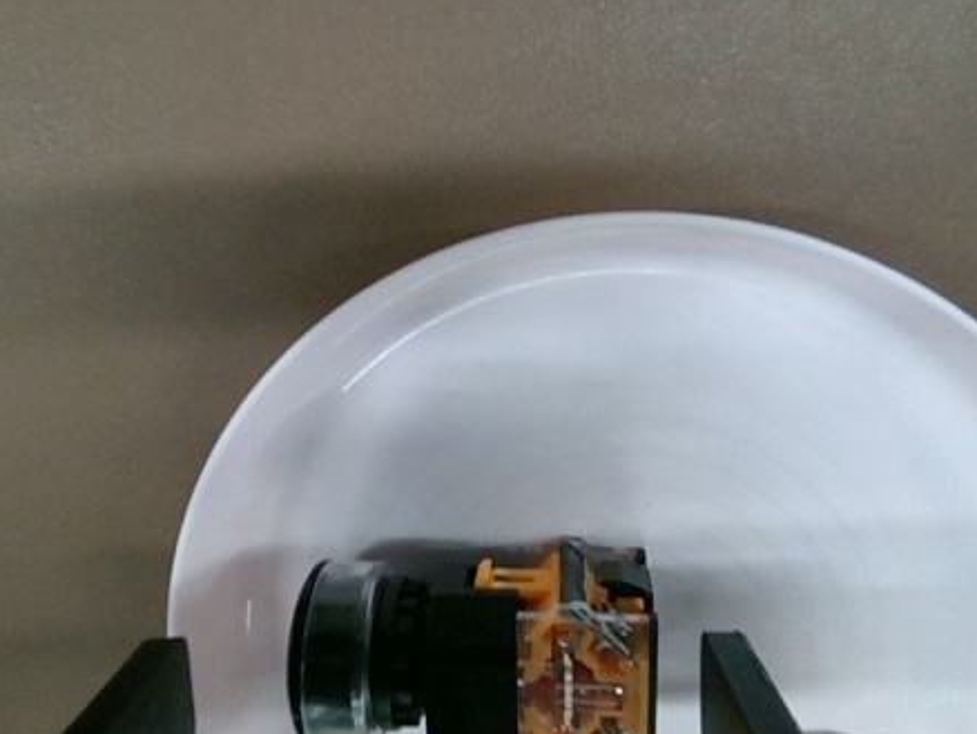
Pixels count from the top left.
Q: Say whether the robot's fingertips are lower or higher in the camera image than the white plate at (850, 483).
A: The robot's fingertips are lower in the camera image.
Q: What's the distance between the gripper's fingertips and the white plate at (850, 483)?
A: My estimate: 0.084m.
